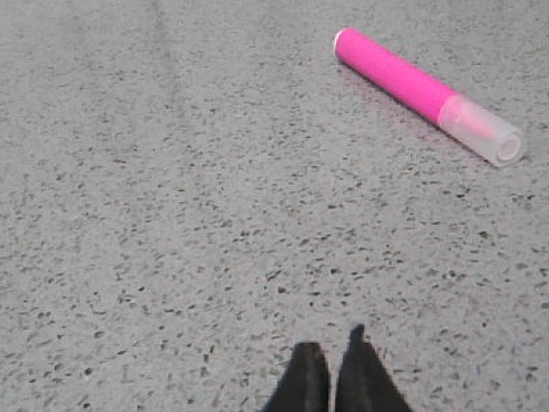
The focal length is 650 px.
Need depth of the pink pen at pixel 426,92 from the camera. In cm, please. Return JSON.
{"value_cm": 26.4}

How far are the pink pen at pixel 426,92 and the spot at pixel 154,95 from each other, in cm? Return JSON.
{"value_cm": 14.2}

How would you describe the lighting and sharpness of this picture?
Even lighting, slightly soft focus.

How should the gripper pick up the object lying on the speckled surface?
Turn the gripper so its fingers close across the narrow width of the pink barrel near the middle, and grip gently so it doesn't roll away.

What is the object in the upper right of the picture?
It is a bright pink marker with a translucent cap.

How much distance separates the camera from the spot at pixel 154,95, in cm? Return JSON.
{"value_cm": 33.7}

